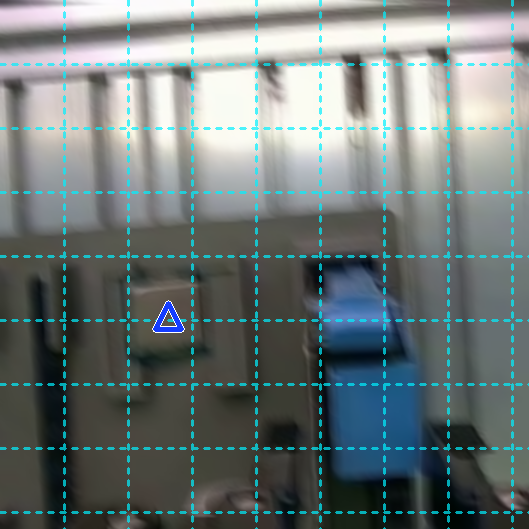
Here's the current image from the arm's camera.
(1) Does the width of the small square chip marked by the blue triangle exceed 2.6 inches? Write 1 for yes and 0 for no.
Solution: 0
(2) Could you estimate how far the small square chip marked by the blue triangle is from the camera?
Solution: 12.0 inches
